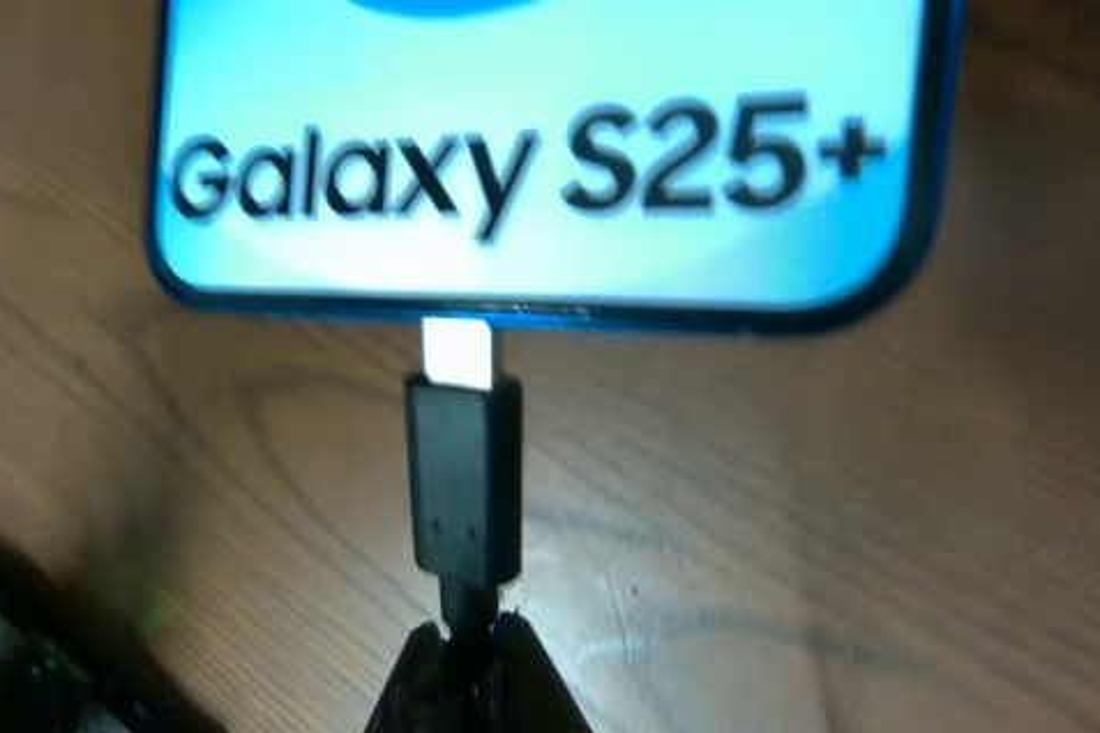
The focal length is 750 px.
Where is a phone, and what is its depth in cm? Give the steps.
Position in the image: (526, 162)
Endpoints: (151, 165), (944, 165)
Size in pixels = 944 - 151 = 793 px
Real size ≈ 7.4 cm
Distance = focal length · real size / size in pixels = 750 · 7.4 / 793 = 7.0 cm
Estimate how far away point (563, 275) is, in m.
0.07
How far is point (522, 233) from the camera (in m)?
0.07
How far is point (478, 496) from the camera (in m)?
0.09
